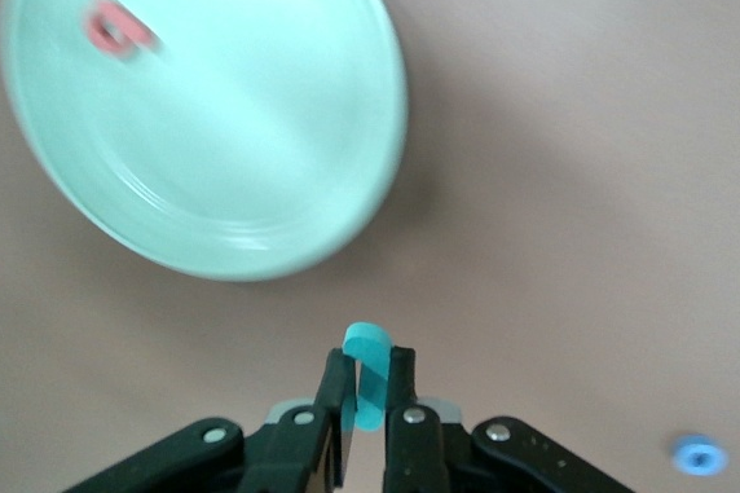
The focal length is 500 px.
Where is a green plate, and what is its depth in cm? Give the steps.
Position in the image: (243, 131)
Edges: (4, 76), (404, 76)
Size in the image = 404 - 4 = 400 px
Physical size: about 20.0 cm
Depth = focal length * physical size / size in the image = 500 * 20.0 / 400 = 25.0 cm
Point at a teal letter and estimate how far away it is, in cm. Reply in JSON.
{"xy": [368, 403], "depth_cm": 15.5}
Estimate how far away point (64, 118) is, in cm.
26.4
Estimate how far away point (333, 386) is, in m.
0.135
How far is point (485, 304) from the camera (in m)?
0.291
